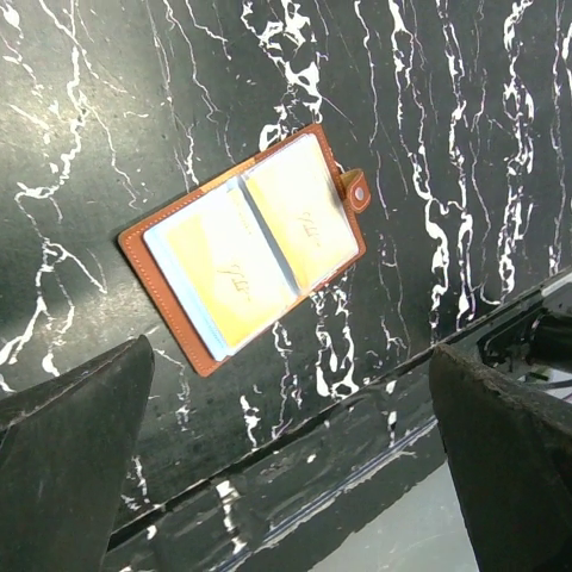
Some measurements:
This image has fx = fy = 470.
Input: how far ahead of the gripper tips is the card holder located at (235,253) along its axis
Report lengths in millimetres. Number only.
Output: 122
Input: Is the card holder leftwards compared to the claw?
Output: Yes.
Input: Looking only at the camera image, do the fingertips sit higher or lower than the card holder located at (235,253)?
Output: Lower.
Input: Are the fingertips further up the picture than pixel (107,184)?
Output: No.
